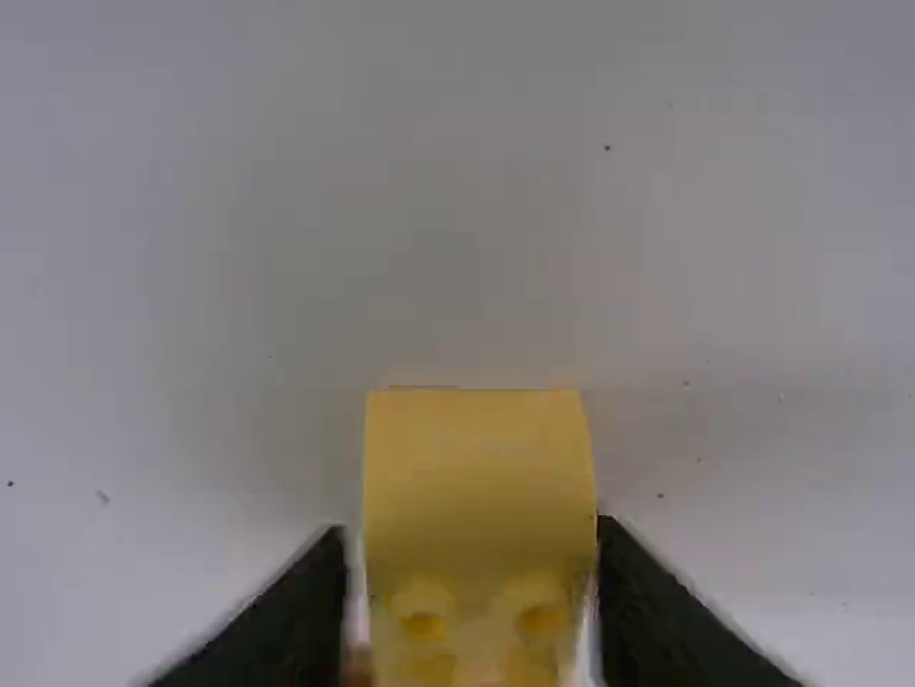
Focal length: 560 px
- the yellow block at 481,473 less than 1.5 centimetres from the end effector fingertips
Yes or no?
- no
